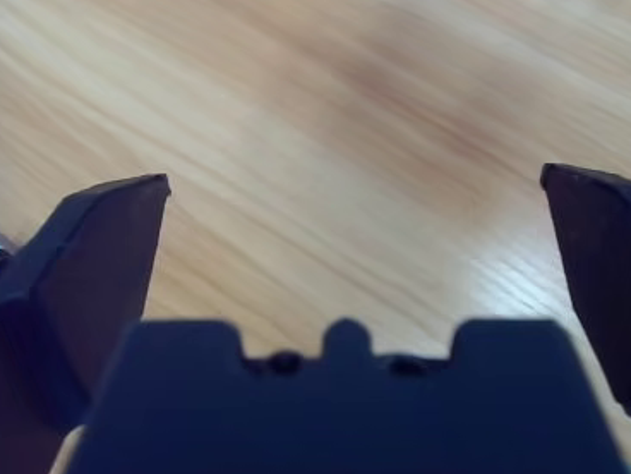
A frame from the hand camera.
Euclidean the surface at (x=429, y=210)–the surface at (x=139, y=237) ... 160 millimetres.
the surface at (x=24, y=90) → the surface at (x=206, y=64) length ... 111 millimetres.
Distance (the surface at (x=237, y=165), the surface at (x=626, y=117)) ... 185 millimetres.
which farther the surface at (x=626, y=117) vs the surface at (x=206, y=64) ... The surface at (x=206, y=64).
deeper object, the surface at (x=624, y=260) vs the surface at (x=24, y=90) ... The surface at (x=24, y=90).
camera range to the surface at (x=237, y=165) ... 264 millimetres.
